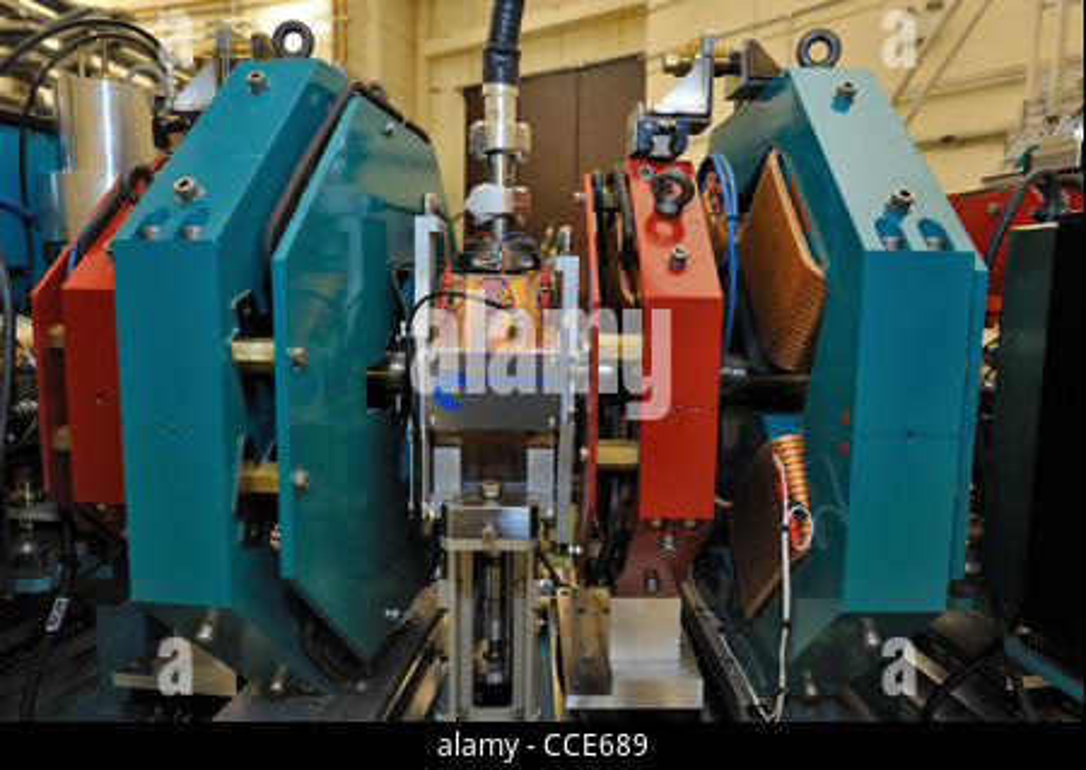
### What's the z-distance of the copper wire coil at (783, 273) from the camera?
~924 mm.

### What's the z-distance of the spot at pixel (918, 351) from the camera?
~785 mm.

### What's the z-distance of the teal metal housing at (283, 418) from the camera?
~809 mm.

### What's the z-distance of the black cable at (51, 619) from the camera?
~1017 mm.

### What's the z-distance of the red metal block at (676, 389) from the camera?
~854 mm.

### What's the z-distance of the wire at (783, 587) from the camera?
~883 mm.

